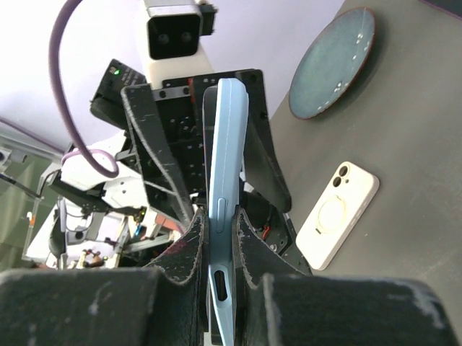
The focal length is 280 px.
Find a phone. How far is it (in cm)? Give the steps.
Position in the image: (351, 187)
Edge pixels: (306, 260), (363, 169)
Size in pixels = √((363 − 306)² + (260 − 169)²) = 107 px
Actual size ≈ 15.1 cm
Distance from the camera = focal length × actual size ÷ size in pixels = 280 × 15.1 ÷ 107 = 39.5 cm
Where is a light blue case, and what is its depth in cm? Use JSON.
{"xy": [233, 97], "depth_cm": 11.3}
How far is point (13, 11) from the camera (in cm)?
53.9
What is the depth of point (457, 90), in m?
0.30
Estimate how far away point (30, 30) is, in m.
0.57
